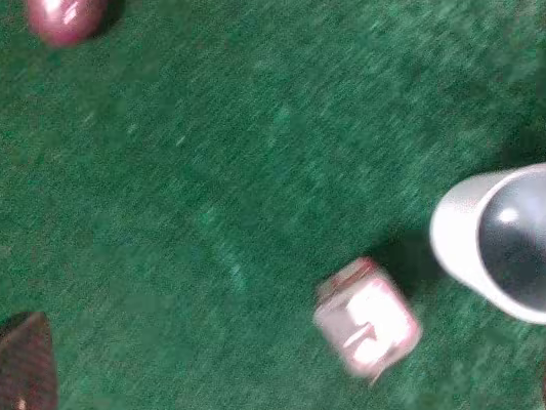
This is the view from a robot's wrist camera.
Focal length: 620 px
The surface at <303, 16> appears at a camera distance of 39 centimeters.
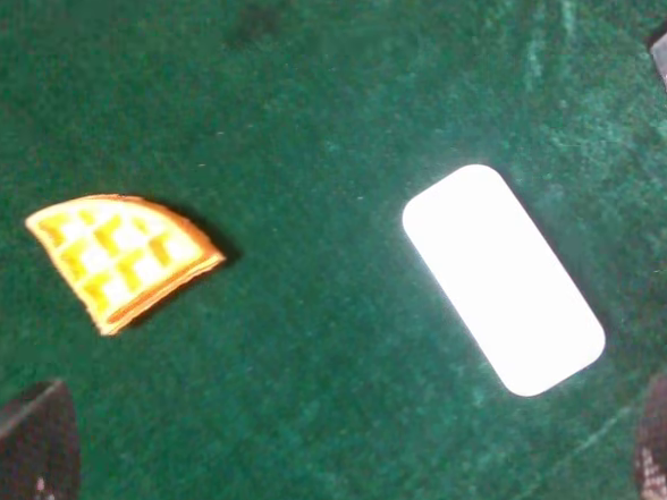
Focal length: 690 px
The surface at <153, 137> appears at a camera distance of 44 centimeters.
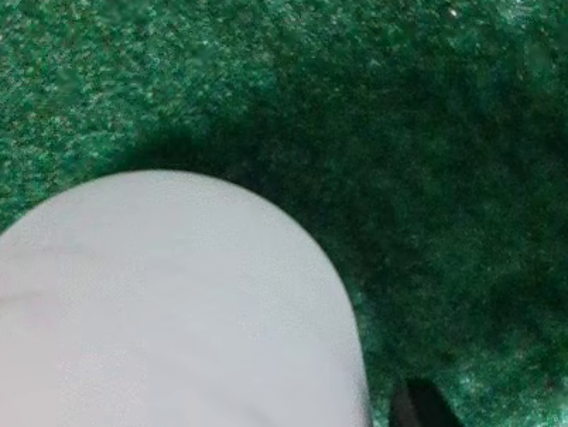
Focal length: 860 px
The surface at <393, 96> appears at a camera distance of 15 centimeters.
